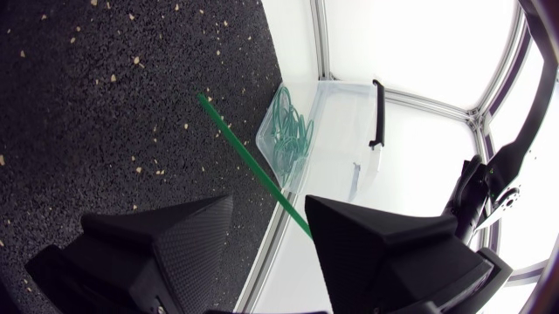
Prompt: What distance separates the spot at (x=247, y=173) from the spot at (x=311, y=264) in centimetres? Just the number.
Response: 38.1

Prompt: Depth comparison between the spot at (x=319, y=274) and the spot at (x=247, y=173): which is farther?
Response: spot at (x=319, y=274)

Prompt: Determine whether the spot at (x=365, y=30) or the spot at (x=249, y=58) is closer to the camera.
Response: spot at (x=249, y=58)

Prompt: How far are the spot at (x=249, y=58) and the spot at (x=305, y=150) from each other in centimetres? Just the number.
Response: 14.5

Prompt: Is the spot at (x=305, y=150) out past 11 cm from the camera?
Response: yep

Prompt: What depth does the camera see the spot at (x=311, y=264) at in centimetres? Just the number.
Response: 48.7

